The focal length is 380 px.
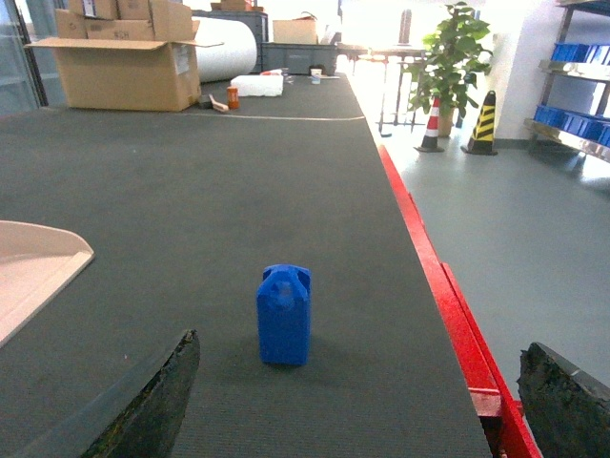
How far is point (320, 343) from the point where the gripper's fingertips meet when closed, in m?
0.30

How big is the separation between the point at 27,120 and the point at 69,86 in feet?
0.82

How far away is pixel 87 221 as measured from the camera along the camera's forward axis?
0.65 m

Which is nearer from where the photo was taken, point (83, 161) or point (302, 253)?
point (302, 253)

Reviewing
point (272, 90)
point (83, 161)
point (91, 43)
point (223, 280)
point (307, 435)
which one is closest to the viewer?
point (307, 435)

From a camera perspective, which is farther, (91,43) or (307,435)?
(91,43)

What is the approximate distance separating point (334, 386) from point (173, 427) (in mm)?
278

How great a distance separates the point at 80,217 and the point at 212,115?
2.947ft

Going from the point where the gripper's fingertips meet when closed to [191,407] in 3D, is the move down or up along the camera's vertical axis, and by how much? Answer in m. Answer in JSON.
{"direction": "down", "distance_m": 0.124}

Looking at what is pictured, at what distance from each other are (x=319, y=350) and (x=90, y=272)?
13.22 inches

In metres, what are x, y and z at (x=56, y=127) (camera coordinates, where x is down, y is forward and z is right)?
(-0.362, 1.262, -0.843)

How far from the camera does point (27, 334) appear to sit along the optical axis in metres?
0.40

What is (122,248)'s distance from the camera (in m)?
0.57

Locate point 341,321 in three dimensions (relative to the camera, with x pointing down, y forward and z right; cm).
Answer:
(9.5, 42.7, 3.5)

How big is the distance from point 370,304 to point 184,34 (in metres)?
1.47

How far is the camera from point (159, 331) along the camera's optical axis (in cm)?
40.9

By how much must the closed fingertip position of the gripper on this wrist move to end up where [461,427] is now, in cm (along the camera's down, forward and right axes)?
(13.4, 20.9, 11.5)

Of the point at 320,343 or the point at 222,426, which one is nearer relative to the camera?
the point at 222,426

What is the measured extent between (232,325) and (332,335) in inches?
4.30

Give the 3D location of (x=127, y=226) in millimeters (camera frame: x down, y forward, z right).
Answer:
(-16, 635, -305)

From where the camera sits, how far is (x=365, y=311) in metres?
0.44

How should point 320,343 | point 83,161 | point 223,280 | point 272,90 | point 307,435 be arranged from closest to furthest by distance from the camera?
point 307,435, point 320,343, point 223,280, point 83,161, point 272,90

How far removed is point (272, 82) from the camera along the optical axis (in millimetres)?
1921

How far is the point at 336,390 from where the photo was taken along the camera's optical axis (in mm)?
342

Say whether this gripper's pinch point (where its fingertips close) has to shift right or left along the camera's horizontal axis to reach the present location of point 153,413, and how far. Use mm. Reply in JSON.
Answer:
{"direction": "left", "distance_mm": 42}

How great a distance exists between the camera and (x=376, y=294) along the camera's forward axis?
0.47 metres

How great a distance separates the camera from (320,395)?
0.34 m
